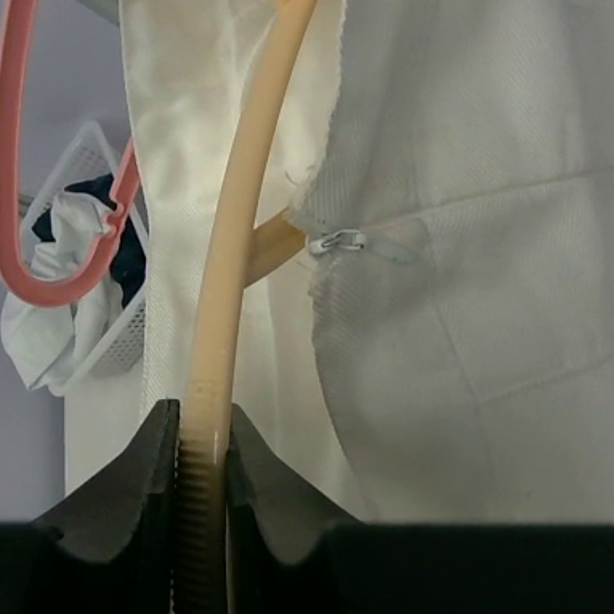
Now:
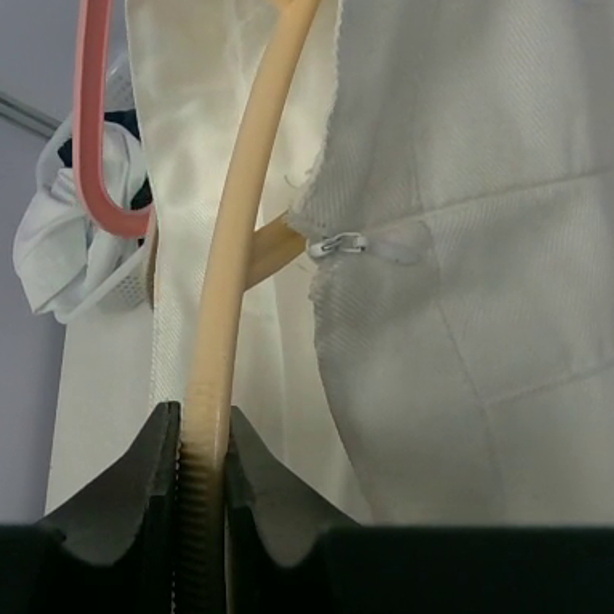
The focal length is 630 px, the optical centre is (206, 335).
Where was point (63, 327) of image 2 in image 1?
[61, 402]
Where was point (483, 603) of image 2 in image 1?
on the gripper
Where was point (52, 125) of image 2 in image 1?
[26, 203]
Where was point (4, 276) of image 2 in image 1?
out of view
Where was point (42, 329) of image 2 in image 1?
[40, 403]
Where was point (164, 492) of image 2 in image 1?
on the gripper
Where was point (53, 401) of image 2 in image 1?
[60, 474]
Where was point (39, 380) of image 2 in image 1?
[43, 455]
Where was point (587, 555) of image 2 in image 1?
on the gripper
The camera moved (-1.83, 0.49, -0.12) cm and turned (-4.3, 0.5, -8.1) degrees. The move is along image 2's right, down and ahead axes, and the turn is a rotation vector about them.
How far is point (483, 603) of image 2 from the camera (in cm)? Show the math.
Same point in image 1: it moves with the camera, so can't triangulate
Estimated depth ≈ 3.1 cm
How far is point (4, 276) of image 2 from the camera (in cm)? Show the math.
Same point in image 1: out of view, so can't triangulate
Estimated depth ≈ 100.3 cm
